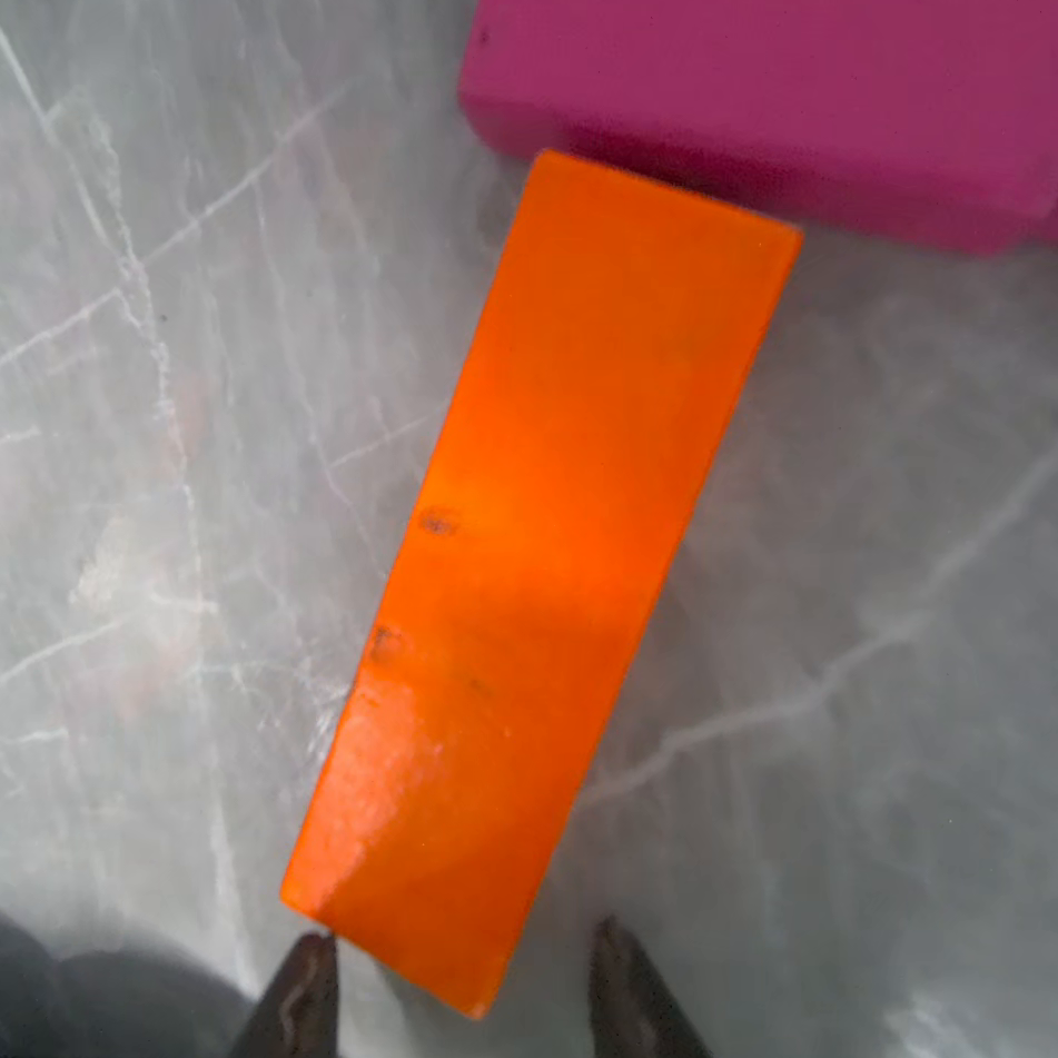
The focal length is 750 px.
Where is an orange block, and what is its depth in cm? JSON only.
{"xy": [643, 275], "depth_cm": 7.7}
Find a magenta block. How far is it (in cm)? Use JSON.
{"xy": [843, 61], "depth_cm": 7.0}
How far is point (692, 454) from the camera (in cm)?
7.6
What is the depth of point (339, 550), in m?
0.102
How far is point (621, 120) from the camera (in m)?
0.076
